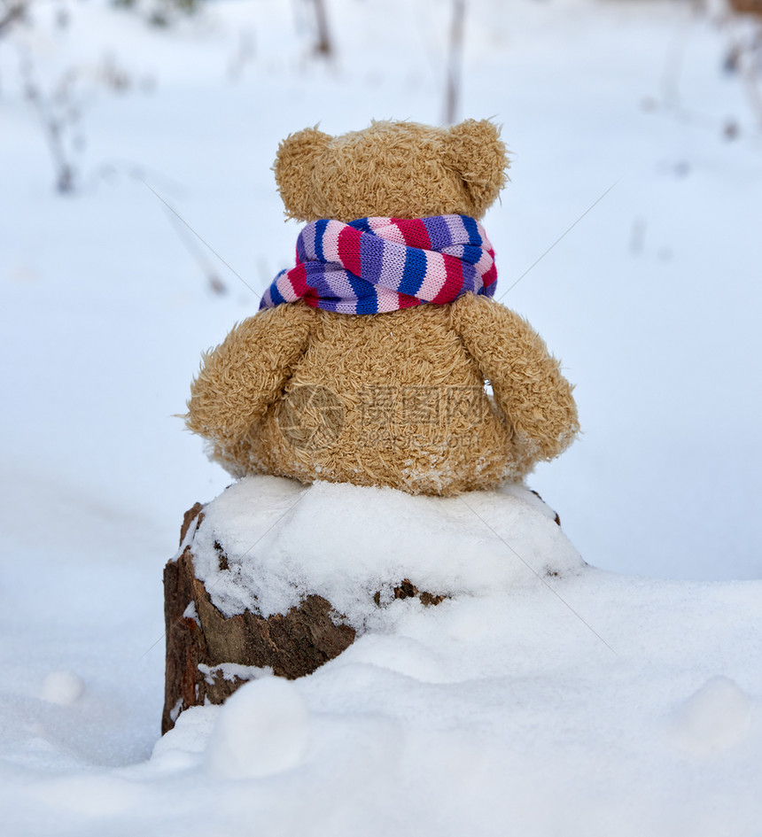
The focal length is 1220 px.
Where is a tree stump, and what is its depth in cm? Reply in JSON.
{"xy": [234, 638], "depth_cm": 96.6}
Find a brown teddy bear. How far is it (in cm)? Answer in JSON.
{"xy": [385, 327], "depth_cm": 97.2}
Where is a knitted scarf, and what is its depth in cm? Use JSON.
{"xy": [385, 265], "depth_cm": 94.2}
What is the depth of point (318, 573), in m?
0.93
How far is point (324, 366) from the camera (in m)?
0.98
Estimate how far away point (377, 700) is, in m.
0.81
